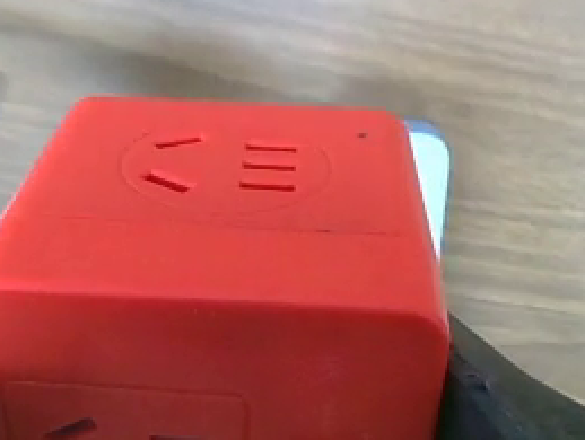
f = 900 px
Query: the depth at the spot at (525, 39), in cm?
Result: Approx. 26.8 cm.
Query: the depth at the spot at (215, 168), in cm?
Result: Approx. 12.6 cm.
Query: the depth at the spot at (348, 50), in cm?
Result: Approx. 27.9 cm.
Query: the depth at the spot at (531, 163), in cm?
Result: Approx. 27.8 cm.
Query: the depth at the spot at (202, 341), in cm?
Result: Approx. 10.3 cm.
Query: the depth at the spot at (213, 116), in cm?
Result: Approx. 14.1 cm.
